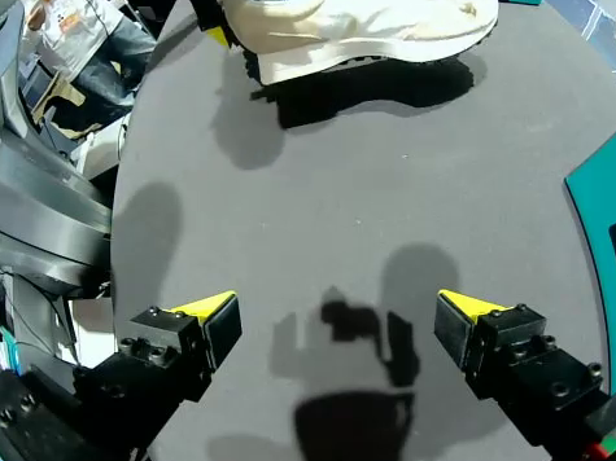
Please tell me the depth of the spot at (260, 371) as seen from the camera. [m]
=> The camera is 0.250 m from the spot at (260, 371).
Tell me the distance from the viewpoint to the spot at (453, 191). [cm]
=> 25.2 cm or so.
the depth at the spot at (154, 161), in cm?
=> The camera is 35.6 cm from the spot at (154, 161).
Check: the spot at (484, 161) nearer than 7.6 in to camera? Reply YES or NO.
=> NO
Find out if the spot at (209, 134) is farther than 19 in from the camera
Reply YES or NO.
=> NO
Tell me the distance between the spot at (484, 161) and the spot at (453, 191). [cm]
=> Approximately 5.7 cm.
